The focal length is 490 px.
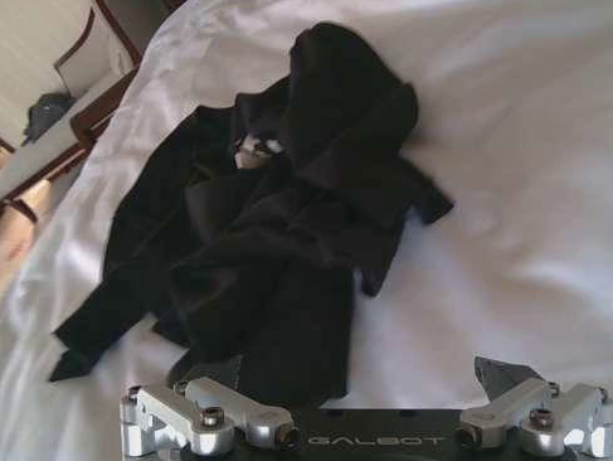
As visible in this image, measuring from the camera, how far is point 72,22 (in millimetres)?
3562

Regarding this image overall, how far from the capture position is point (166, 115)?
2.835ft

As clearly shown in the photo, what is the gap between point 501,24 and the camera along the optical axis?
0.42 m

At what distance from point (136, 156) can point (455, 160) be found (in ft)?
2.00

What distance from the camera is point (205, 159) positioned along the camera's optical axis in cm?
56.7

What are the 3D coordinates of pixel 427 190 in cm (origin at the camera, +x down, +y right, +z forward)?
(-2.6, 7.9, 32.1)

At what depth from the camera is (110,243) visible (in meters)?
0.58

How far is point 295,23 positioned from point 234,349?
0.58 metres

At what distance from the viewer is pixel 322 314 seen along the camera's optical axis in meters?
0.31

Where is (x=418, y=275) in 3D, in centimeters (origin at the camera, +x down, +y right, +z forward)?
(2.7, 6.8, 29.7)

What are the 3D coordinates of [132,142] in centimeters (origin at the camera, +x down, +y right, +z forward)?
(-15.7, -31.3, 91.5)

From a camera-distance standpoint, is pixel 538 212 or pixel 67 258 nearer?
pixel 538 212

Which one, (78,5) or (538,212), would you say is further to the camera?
(78,5)

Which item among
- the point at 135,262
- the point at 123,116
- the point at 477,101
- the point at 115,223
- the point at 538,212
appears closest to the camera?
the point at 538,212

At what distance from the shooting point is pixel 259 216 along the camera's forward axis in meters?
0.38

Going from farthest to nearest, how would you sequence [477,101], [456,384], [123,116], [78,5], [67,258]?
[78,5] > [123,116] > [67,258] > [477,101] > [456,384]

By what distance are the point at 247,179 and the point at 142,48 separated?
284.2cm

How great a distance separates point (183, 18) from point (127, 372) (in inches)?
48.60

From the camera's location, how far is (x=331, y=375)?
0.914 ft

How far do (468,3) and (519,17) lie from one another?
0.08m

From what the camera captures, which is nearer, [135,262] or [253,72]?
[135,262]

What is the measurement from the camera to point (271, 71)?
0.68 m

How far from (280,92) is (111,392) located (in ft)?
0.97
